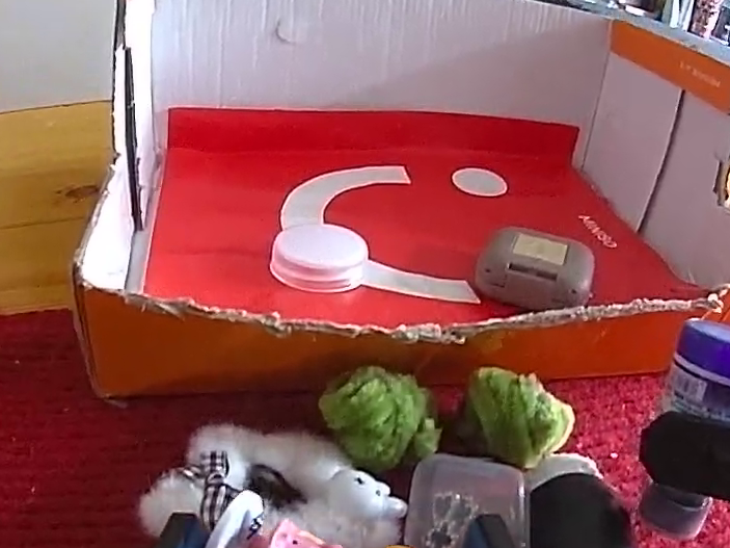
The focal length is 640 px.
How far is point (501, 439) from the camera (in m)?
0.182
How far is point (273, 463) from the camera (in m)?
0.172
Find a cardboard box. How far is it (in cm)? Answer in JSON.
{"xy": [648, 108], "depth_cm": 31.1}
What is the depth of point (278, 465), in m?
0.172
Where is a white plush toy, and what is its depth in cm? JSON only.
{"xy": [336, 502], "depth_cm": 15.5}
